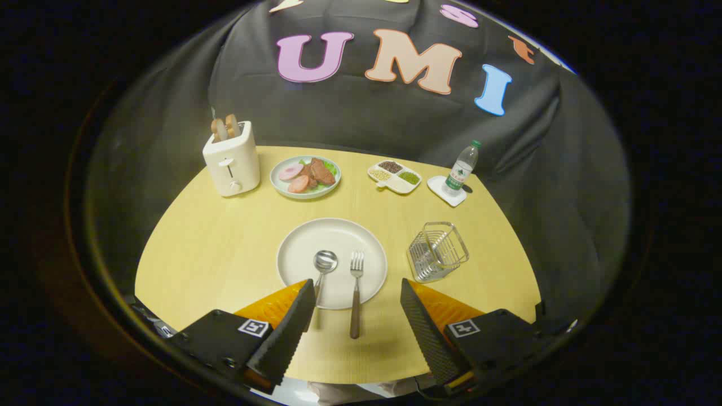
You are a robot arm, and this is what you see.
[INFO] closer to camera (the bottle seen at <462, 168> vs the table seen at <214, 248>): table
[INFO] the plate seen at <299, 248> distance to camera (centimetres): 33
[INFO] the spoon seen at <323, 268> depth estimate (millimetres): 301
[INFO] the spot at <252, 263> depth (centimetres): 29
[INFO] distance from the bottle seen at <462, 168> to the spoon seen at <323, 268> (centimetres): 52
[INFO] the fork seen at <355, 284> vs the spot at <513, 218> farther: spot at <513, 218>
